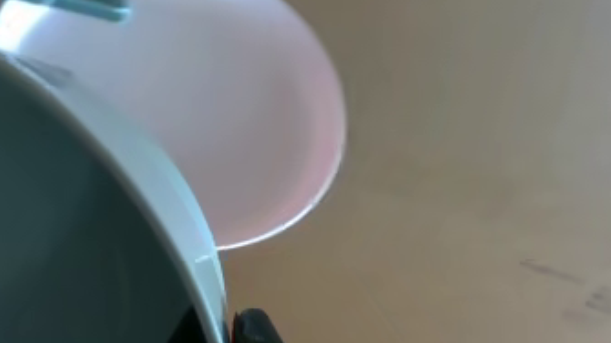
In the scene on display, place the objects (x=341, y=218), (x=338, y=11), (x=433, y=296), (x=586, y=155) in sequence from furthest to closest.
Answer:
1. (x=433, y=296)
2. (x=341, y=218)
3. (x=586, y=155)
4. (x=338, y=11)

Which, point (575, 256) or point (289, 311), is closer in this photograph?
point (575, 256)

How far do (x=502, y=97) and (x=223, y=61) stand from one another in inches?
16.56

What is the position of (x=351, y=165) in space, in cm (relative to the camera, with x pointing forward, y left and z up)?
(81.3, -5.8, 1.0)

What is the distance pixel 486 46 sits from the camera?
624 millimetres

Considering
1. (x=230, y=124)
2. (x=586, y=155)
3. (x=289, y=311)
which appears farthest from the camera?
(x=289, y=311)

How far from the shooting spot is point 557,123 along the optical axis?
675 mm

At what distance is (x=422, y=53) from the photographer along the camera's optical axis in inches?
25.54

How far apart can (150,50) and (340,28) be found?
36.2cm

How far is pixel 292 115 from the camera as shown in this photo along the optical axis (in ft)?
1.067

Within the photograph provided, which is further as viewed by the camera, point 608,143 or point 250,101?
point 608,143

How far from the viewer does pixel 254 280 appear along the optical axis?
1130 mm

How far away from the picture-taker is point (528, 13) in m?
0.585

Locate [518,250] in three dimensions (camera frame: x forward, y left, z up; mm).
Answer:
(857, -284, -105)

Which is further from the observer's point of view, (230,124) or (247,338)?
(230,124)

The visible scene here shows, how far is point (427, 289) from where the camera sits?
39.15 inches

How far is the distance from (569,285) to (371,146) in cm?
35.4

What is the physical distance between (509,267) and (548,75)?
0.350 m

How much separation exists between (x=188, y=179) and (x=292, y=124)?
0.226 ft

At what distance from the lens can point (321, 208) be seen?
2.975 feet

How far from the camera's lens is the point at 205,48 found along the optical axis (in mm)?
334

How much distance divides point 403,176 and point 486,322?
0.360 m

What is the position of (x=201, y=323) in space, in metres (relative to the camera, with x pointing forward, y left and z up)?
(0.080, 0.014, -0.020)
